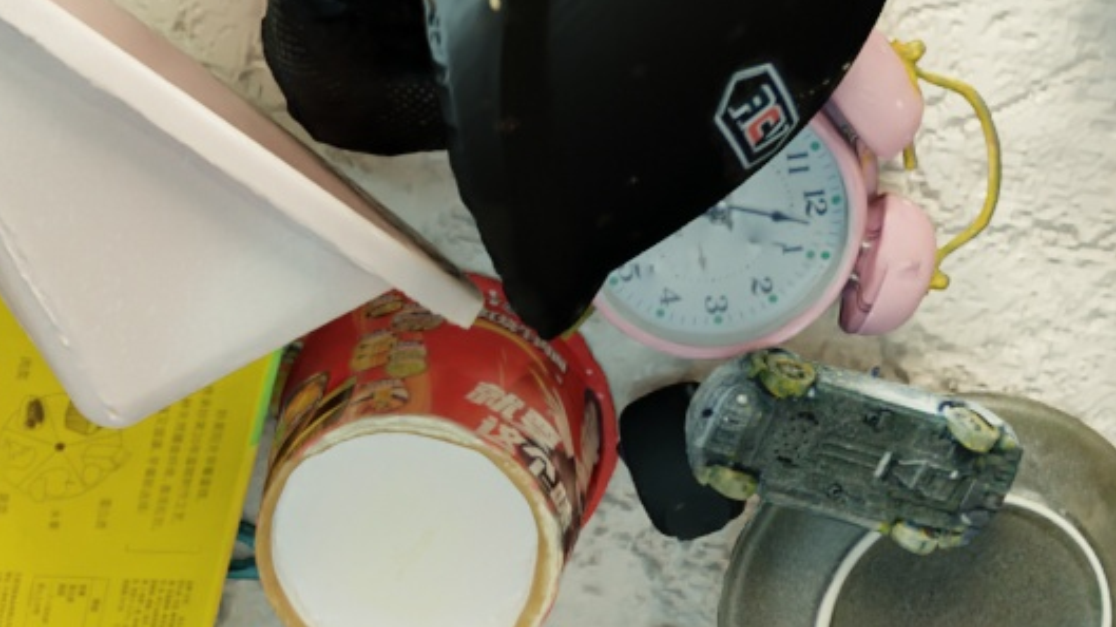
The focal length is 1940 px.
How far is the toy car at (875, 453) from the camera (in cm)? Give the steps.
Edges: (687, 408), (1009, 493)
Real size ~ 11.8 cm
Size in the image = sqrt((1009 - 687)**2 + (493 - 408)**2) = 333 px
Depth = focal length * real size / size in the image = 1940 * 11.8 / 333 = 68.7 cm
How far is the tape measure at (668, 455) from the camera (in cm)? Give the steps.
Edges: (648, 392), (704, 537)
Real size ~ 5.8 cm
Size in the image = sqrt((704 - 648)**2 + (537 - 392)**2) = 155 px
Depth = focal length * real size / size in the image = 1940 * 5.8 / 155 = 72.6 cm
